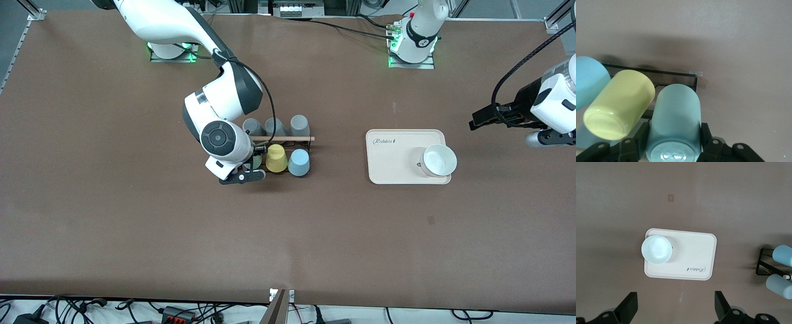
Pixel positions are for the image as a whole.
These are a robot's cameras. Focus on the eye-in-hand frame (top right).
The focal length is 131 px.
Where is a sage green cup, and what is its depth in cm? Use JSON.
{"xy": [674, 125], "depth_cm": 12.3}
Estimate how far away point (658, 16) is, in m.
0.250
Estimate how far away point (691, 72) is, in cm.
28.9
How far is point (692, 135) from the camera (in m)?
0.121
